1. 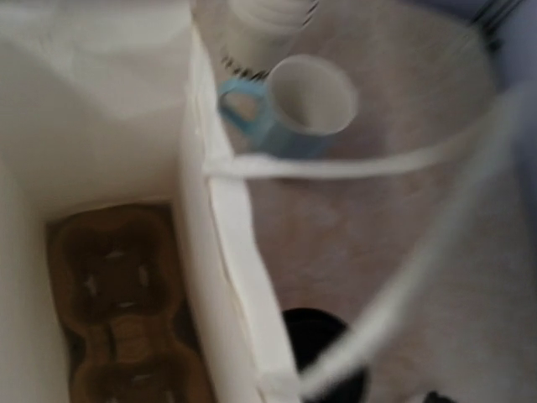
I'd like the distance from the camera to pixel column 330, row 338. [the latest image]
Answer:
10.9 inches
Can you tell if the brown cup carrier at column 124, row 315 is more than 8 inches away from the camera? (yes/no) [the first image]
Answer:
Yes
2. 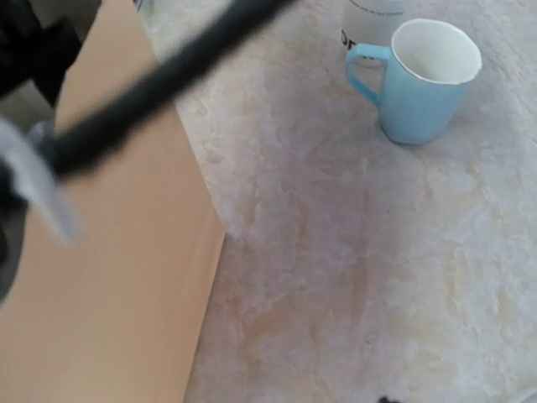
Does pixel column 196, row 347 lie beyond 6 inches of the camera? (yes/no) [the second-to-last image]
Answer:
Yes
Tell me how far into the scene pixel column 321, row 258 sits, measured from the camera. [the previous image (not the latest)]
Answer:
16.8 inches
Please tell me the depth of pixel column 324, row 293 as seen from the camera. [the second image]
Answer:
14.6 inches
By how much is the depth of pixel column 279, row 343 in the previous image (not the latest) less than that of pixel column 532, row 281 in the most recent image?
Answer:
9.6 inches
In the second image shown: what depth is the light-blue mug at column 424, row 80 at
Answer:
13.1 inches
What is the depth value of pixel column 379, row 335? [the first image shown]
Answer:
16.3 inches
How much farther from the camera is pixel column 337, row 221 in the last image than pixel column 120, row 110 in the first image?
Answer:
7.0 inches
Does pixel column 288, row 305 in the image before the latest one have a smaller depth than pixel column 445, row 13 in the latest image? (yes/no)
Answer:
Yes
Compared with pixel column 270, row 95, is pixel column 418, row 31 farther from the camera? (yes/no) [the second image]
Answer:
No
